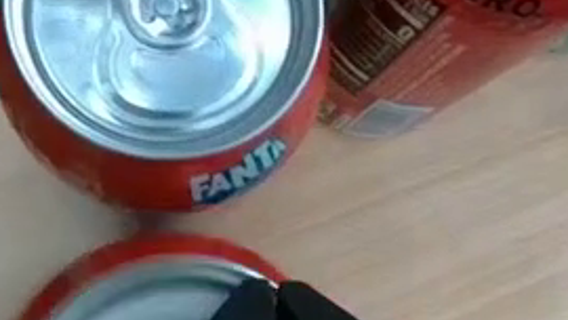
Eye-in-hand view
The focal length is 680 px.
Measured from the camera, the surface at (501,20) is 14.8 centimeters away.
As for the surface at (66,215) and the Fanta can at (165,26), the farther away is the surface at (66,215).
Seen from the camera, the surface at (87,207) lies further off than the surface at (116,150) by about 11.4 centimeters.
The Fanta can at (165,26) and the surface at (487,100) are 17.4 centimeters apart.
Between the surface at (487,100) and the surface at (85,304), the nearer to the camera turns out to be the surface at (85,304).
